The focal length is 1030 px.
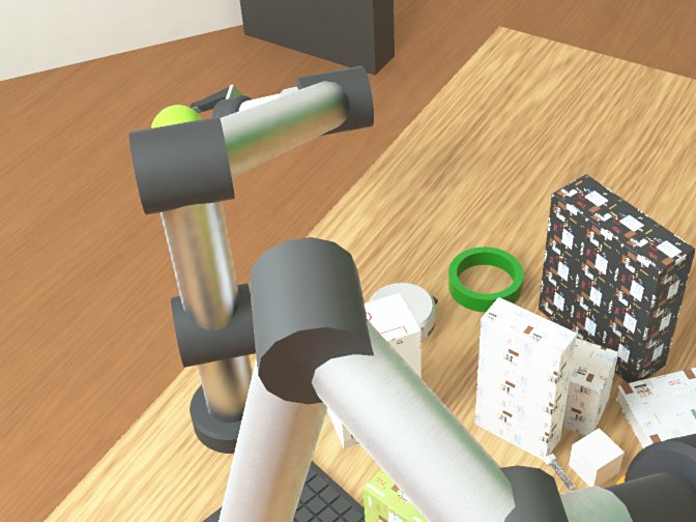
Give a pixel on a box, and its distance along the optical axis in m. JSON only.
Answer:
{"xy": [523, 377], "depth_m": 1.094}

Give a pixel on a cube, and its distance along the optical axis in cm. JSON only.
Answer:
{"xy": [596, 458], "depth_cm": 111.9}

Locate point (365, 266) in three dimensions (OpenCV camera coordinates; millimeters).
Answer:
(23, 8, 1400)

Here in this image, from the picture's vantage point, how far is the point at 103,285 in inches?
105.55

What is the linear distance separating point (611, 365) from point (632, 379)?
9.1cm

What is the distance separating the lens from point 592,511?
1.851 ft

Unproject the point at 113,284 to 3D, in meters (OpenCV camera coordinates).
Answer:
(-0.613, 0.061, 2.682)

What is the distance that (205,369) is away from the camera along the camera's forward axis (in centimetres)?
112.0

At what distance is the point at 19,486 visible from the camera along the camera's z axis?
2.251 m

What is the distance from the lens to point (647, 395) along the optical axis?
1195 millimetres

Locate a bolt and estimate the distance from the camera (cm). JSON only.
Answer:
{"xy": [559, 471], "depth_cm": 114.3}

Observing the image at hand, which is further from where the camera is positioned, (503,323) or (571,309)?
(571,309)

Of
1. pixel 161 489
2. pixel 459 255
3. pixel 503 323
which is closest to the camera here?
pixel 503 323

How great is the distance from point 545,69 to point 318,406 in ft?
4.035

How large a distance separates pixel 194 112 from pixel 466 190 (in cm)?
40.7

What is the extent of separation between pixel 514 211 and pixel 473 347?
261mm

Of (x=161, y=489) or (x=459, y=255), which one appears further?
(x=459, y=255)

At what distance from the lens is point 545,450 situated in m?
1.151

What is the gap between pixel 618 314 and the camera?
3.899 ft

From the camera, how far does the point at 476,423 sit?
3.943 ft
